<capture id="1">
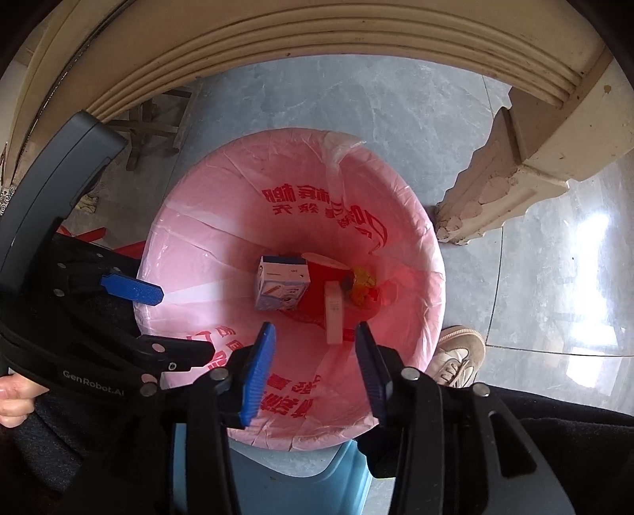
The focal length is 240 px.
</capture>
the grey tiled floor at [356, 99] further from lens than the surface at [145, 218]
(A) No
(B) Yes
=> A
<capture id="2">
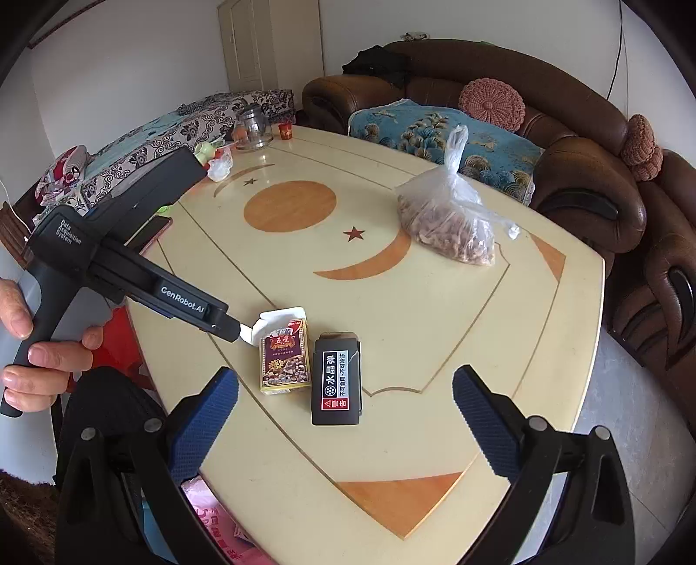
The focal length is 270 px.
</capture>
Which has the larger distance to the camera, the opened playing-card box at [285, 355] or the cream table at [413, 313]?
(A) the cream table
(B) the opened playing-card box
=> A
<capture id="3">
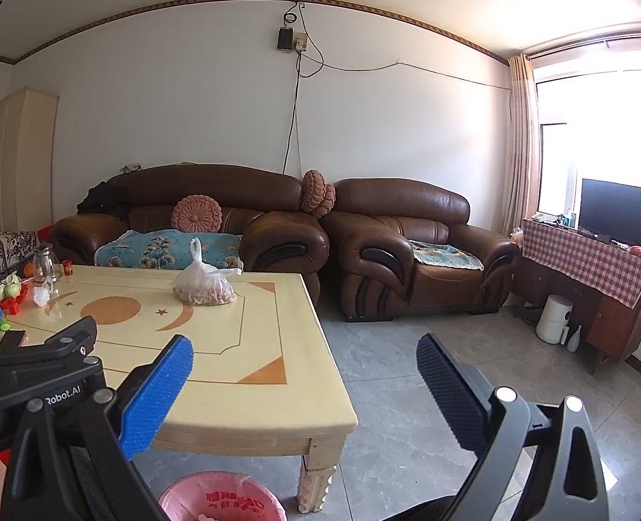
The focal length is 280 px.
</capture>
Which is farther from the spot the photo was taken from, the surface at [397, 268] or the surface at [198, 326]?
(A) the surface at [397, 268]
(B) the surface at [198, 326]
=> A
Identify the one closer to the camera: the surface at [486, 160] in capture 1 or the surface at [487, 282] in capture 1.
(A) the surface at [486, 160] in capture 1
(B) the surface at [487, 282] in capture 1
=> A
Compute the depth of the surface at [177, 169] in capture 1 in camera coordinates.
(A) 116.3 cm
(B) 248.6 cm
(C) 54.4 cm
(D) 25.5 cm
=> C
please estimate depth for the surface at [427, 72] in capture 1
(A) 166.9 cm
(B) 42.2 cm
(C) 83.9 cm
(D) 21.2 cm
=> B
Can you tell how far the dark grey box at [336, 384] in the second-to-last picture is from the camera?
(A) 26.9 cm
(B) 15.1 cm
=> A
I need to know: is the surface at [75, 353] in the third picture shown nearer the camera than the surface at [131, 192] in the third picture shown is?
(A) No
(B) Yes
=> B
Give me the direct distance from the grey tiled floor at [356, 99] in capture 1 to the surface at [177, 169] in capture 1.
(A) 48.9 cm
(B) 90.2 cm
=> A
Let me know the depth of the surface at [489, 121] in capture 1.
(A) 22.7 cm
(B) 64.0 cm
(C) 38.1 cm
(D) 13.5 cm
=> C
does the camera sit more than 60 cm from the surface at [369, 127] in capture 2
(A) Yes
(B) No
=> A
